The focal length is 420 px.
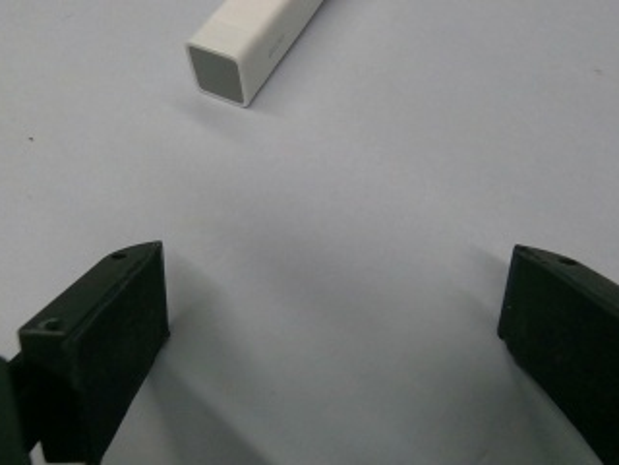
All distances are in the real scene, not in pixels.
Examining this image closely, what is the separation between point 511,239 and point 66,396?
0.351 ft

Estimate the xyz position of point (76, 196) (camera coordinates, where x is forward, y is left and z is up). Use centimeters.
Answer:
(11.7, 6.6, 1.0)

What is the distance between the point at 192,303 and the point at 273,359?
0.024 m

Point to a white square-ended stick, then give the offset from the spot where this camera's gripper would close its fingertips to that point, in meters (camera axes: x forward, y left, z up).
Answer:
(254,43), offset (0.009, 0.020, 0.061)

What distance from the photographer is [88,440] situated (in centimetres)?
5.9

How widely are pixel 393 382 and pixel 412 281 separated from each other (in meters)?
0.026

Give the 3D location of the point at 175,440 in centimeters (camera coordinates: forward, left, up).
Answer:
(8.8, 2.9, -4.4)

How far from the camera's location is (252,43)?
121 mm

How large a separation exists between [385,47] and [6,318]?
0.143 meters

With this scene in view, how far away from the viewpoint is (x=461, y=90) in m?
0.141

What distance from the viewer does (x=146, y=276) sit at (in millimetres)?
76

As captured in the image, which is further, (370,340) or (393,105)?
(393,105)

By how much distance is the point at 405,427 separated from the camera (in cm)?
9.1

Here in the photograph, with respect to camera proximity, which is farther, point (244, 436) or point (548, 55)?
point (548, 55)

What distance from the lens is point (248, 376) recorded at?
9.5 cm

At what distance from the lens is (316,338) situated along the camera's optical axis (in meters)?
0.100

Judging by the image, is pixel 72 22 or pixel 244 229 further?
pixel 72 22

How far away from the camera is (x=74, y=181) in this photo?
11.9cm
